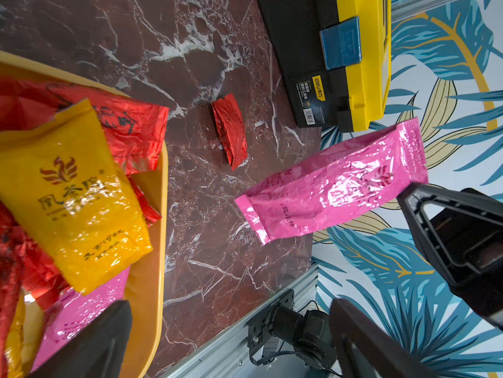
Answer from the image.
**Shift the hand to face the red sachet at (228, 130): how much over and up or down? Reply in plain English.**
Go 0.0 centimeters left and 1.8 centimeters up.

**Along the hand's up/down axis, how far is the pink sachet at (332, 193) from the gripper's pointing line? Reply in plain English.**
Target offset 1.3 centimeters up.

**Tell me the sideways distance I'd have to cover to line up with the pink sachet at (332, 193). Reply in plain English.**
Roughly 7.8 centimeters right for the pink sachet at (332, 193).

**How far am I from the box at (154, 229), measured at the fingertips? Reply in plain English.**
The fingertips are 12.6 centimeters from the box.

